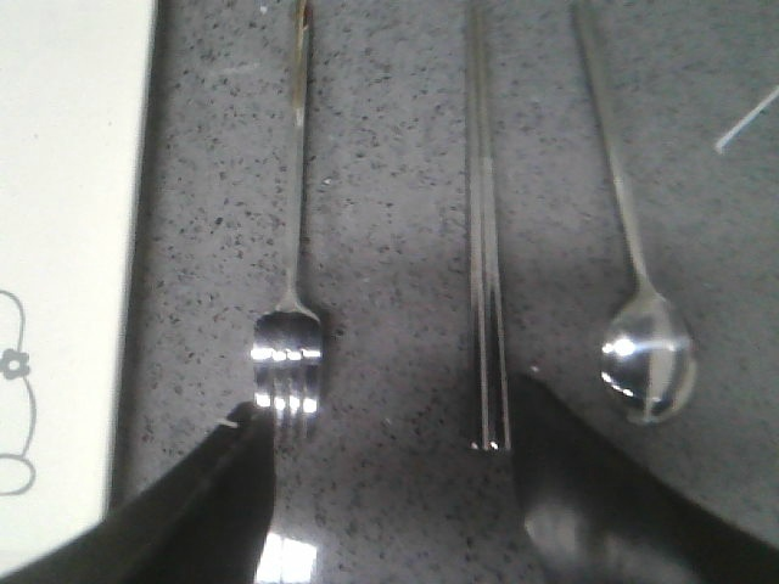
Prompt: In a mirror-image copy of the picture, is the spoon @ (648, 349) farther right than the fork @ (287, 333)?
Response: no

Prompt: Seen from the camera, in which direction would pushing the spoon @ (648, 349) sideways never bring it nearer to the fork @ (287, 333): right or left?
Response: right

